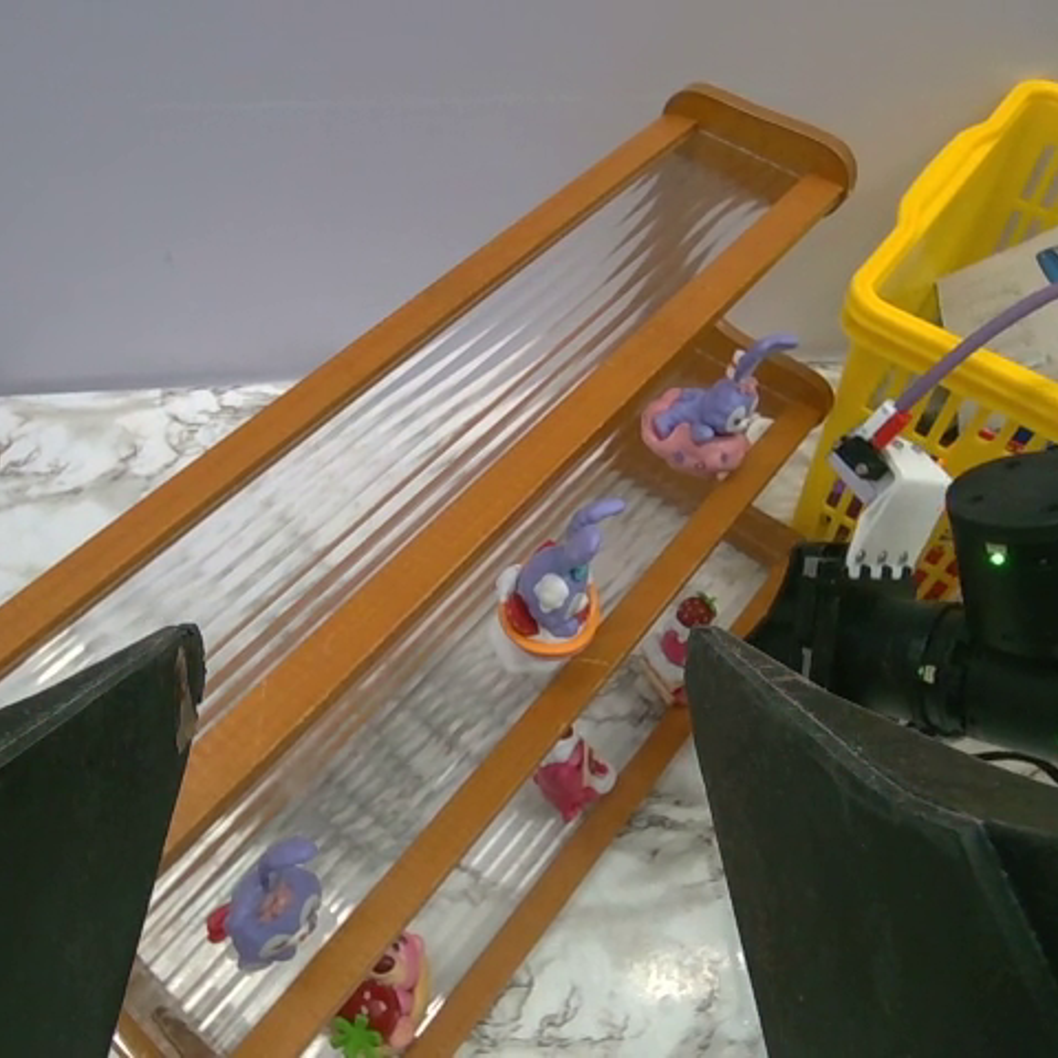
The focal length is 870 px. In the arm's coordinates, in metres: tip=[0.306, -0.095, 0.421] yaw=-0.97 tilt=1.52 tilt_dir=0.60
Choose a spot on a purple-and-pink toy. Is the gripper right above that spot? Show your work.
Purple-and-pink toy: pixel (274, 909)
Going straight down, the gripper lands at: (433, 1008)
Gap right in the picture ≈ -0.058 m
Gap up in the picture ≈ 0.005 m
Picture right, in the arm's axes = (cos(yaw), sin(yaw)) = (cos(-0.97), sin(-0.97)) = (0.565, -0.825)
Picture up, in the arm's axes = (-sin(yaw), cos(yaw)) = (0.825, 0.565)
Move = gap right × picture right + gap up × picture up = -0.058 × (0.565, -0.825) + 0.005 × (0.825, 0.565) = (-0.029, 0.051) m
Target = tip + move = (0.306, -0.095) + (-0.029, 0.051) = (0.277, -0.044) m
Length of the move = √((-0.029)² + 0.051²) = 0.059 m
Lined up (within 0.02 m)? 0.059 ≥ 0.02, so no
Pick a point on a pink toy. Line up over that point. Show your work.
Pink toy: pixel (571, 776)
Going straight down, the gripper lands at: (433, 1008)
Gap right in the picture ≈ 0.074 m
Gap up in the picture ≈ 0.110 m
Picture right, in the arm's axes = (cos(yaw), sin(yaw)) = (cos(-0.97), sin(-0.97)) = (0.565, -0.825)
Picture up, in the arm's axes = (-sin(yaw), cos(yaw)) = (0.825, 0.565)
Move = gap right × picture right + gap up × picture up = 0.074 × (0.565, -0.825) + 0.110 × (0.825, 0.565) = (0.133, 0.001) m
Target = tip + move = (0.306, -0.095) + (0.133, 0.001) = (0.439, -0.094) m
Length of the move = √(0.133² + 0.001²) = 0.133 m
Lined up already (within 0.02 m)? 0.133 ≥ 0.02, so no
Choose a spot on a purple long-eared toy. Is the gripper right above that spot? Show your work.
Purple long-eared toy: pixel (552, 585)
Going straight down, the gripper lands at: (433, 1008)
Gap right in the picture ≈ 0.046 m
Gap up in the picture ≈ 0.129 m
Picture right, in the arm's axes = (cos(yaw), sin(yaw)) = (cos(-0.97), sin(-0.97)) = (0.565, -0.825)
Picture up, in the arm's axes = (-sin(yaw), cos(yaw)) = (0.825, 0.565)
Move = gap right × picture right + gap up × picture up = 0.046 × (0.565, -0.825) + 0.129 × (0.825, 0.565) = (0.132, 0.035) m
Target = tip + move = (0.306, -0.095) + (0.132, 0.035) = (0.438, -0.060) m
Length of the move = √(0.132² + 0.035²) = 0.137 m
Lined up (within 0.02 m)? 0.137 ≥ 0.02, so no
